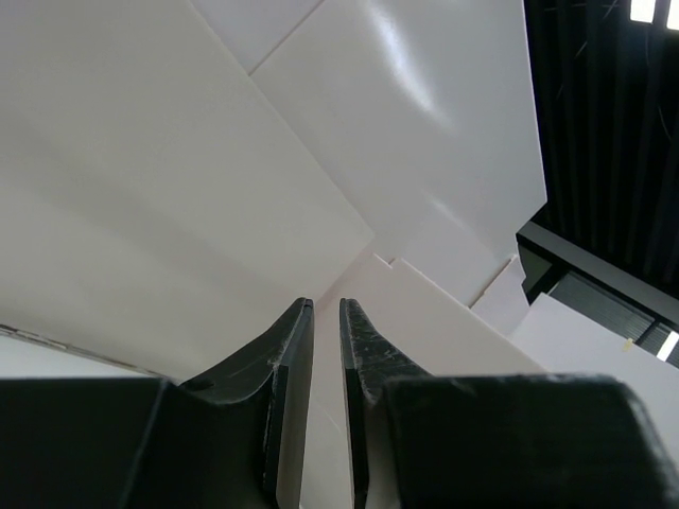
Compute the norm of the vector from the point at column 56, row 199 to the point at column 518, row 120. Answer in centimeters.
116.2 centimeters

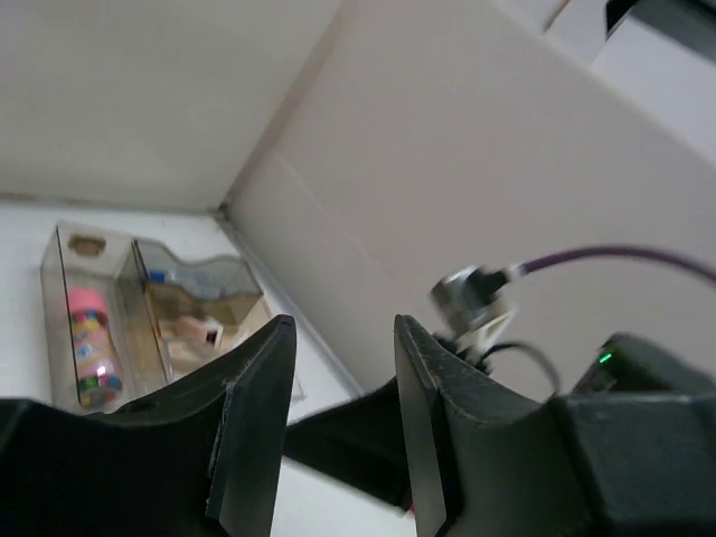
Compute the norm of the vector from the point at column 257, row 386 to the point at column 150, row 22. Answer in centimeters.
57.4 centimeters

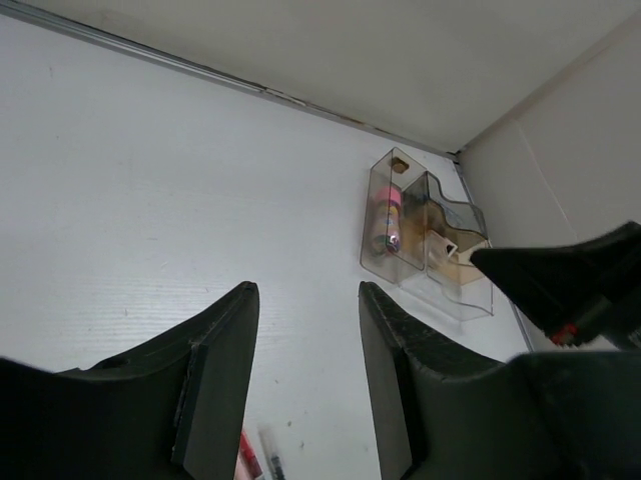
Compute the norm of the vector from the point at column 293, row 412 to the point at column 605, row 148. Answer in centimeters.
76.0 centimeters

